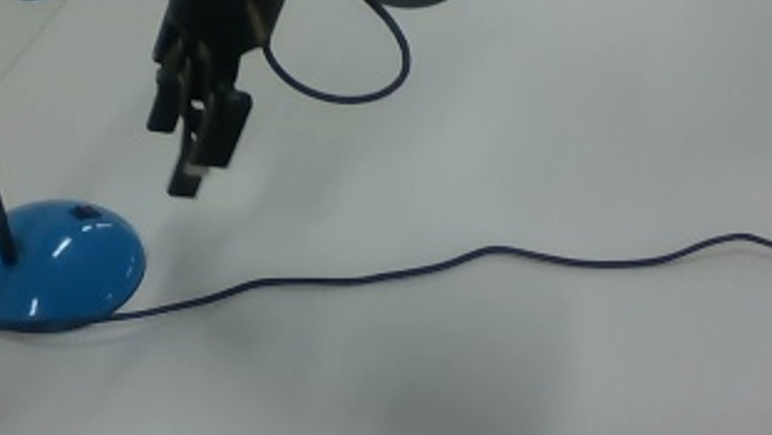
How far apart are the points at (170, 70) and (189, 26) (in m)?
0.087
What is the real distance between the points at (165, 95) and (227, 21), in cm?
13.3
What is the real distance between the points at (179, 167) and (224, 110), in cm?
7.4
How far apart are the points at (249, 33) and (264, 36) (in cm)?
1.5
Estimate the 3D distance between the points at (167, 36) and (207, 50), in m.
0.090
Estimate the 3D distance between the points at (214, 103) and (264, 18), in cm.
6.5
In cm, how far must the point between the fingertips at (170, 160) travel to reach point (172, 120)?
3.8
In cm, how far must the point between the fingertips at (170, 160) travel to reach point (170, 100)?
4.5
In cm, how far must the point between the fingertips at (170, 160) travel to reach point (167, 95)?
4.8
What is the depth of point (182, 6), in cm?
99.5
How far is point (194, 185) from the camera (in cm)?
104.6
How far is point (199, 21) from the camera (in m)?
0.988
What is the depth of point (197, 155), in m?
1.006
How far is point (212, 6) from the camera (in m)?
0.979
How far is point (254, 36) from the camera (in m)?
0.995
